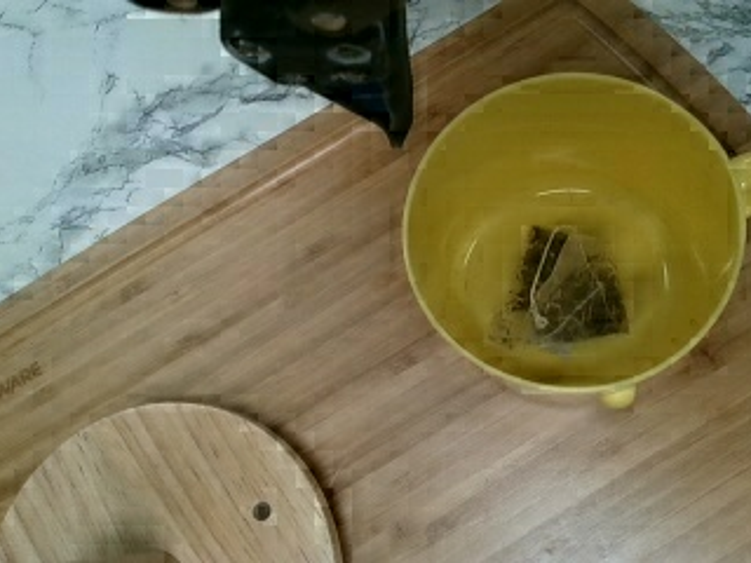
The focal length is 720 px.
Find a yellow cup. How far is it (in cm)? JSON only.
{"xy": [576, 151], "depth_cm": 28.4}
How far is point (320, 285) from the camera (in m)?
0.324
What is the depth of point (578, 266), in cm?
29.6
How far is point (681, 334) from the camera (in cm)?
23.9
